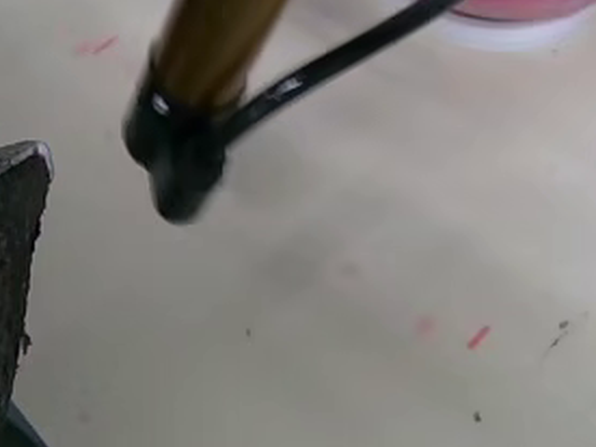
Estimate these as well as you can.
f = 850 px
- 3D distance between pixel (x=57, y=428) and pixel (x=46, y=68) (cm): 17
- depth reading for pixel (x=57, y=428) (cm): 29
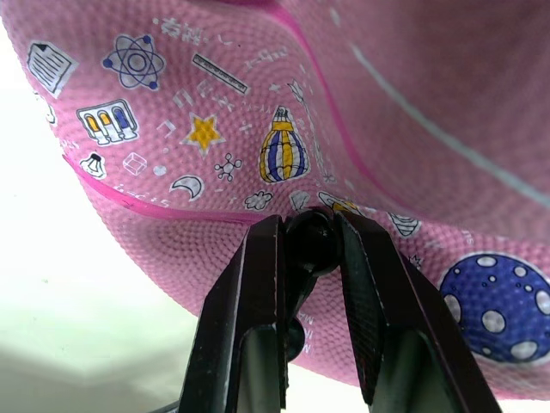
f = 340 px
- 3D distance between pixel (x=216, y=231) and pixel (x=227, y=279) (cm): 3
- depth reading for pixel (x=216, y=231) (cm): 10
